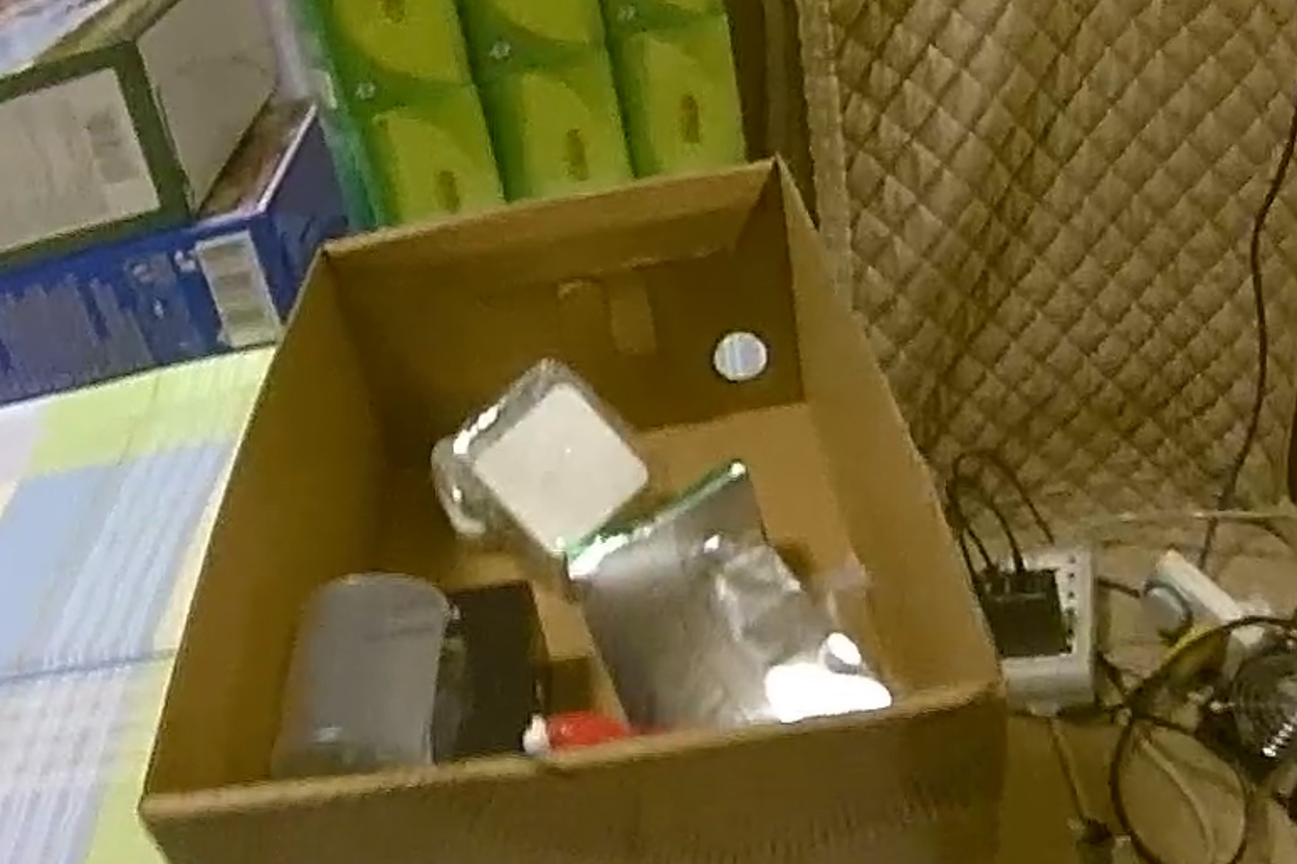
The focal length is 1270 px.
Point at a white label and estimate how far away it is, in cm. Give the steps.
Pixel: (546, 463)
Endpoints: (521, 417), (603, 523)
Apparent span = sqrt((603 - 521)^2 + (523 - 417)^2) = 134 px
True span ≈ 5.7 cm
Distance from the camera = focal length * true span / apparent span = 1270 * 5.7 / 134 = 54.0 cm
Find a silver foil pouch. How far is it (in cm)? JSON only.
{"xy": [723, 631], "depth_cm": 41.3}
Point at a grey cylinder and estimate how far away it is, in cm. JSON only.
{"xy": [370, 673], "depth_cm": 40.8}
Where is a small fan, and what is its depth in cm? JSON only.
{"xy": [1294, 706], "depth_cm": 77.7}
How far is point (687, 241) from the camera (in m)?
0.551
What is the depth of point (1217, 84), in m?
0.782
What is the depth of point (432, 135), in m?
0.697
